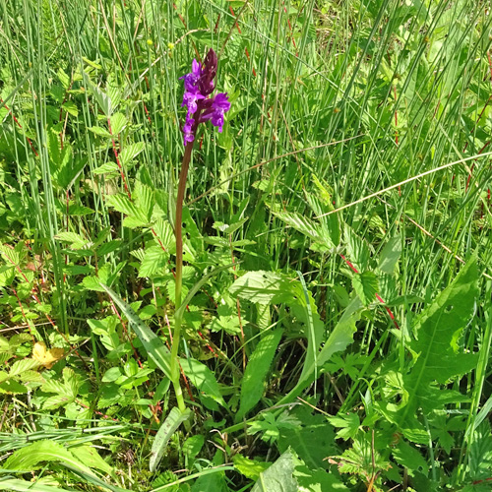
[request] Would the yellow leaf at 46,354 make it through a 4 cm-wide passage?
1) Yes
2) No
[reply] 1
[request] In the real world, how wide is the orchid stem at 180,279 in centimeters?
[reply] 0.4 cm.
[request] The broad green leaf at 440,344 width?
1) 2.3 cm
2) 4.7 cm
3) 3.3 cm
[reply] 2
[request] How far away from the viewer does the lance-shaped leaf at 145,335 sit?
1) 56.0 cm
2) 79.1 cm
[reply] 1
